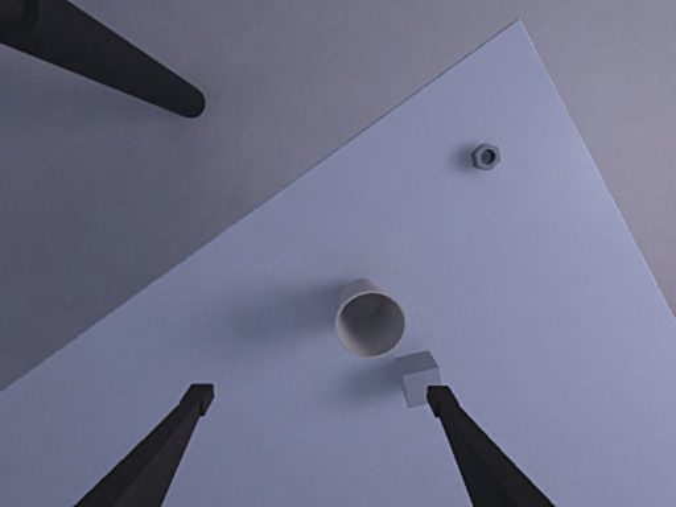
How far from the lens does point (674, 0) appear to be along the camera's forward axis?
1106 mm

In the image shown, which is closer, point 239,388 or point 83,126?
point 239,388

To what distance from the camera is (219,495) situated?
629 millimetres

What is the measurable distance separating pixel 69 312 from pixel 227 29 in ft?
3.251

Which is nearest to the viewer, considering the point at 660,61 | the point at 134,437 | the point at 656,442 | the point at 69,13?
the point at 69,13

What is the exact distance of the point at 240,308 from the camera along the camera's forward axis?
0.562 metres

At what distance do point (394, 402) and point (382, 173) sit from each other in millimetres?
358

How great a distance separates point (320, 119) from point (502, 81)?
2.273ft

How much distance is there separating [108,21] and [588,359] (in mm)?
1378

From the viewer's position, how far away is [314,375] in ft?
1.940

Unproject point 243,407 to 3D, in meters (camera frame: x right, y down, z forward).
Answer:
(-0.148, 0.241, 0.597)

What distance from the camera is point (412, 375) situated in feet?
1.770

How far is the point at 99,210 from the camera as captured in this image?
3.779 feet

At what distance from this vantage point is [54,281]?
1191 millimetres

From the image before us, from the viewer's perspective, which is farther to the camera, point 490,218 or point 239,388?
point 239,388

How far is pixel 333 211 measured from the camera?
1.768ft

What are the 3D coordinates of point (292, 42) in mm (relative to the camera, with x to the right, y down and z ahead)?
(-129, -597, 1080)
